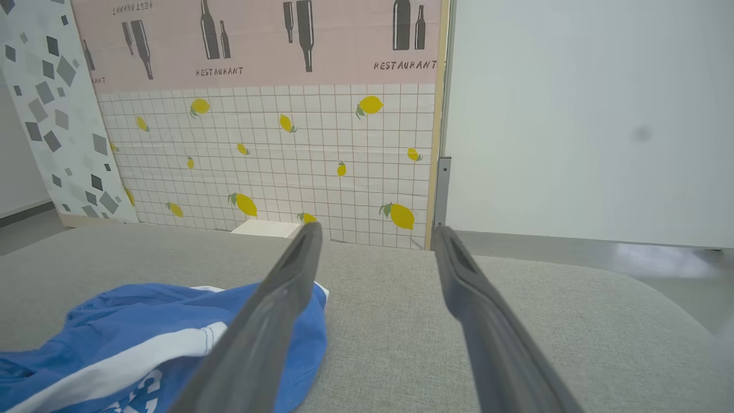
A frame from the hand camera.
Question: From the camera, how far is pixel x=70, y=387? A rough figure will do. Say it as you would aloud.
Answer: Seven inches

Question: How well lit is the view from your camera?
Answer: The scene is fairly evenly lit, with no harsh shadows on the work surface.

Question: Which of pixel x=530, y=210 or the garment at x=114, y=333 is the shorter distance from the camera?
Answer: The garment at x=114, y=333

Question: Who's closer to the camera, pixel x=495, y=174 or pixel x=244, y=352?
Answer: Pixel x=244, y=352

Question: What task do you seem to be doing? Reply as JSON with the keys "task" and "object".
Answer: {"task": "handling or folding cloth", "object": "blue and white fabric item"}

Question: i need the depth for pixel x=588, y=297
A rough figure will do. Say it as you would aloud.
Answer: Thirteen inches

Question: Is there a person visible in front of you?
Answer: No, nobody is visible.

